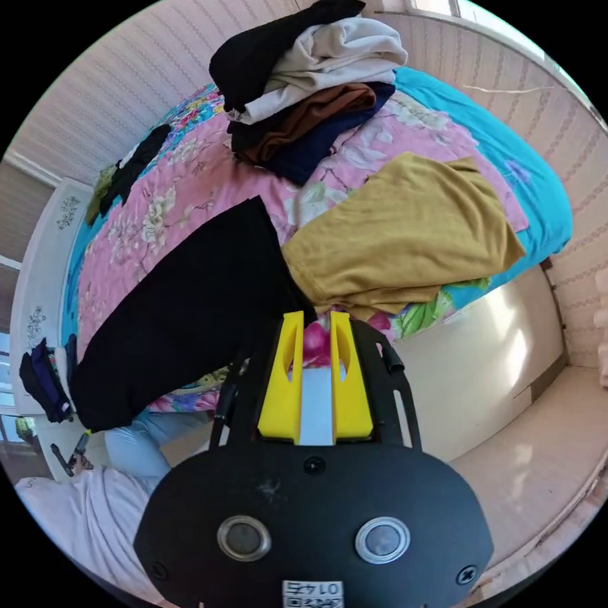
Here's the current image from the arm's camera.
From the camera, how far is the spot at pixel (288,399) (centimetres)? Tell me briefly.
It's about 6.7 cm away.
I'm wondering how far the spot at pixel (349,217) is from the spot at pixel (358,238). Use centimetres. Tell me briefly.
About 3.5 cm apart.
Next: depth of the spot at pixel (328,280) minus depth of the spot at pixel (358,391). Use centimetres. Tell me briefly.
It's 13.7 cm deeper.
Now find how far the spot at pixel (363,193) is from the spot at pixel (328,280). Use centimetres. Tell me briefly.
Straight line: 12.9 cm.
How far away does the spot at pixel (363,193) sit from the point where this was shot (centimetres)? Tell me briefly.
The spot at pixel (363,193) sits about 22.2 cm away.
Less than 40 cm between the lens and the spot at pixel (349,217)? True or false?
True.
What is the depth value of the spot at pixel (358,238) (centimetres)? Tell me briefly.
The depth is 20.5 cm.
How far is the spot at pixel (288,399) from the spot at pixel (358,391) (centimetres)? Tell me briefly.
Around 2.7 cm.
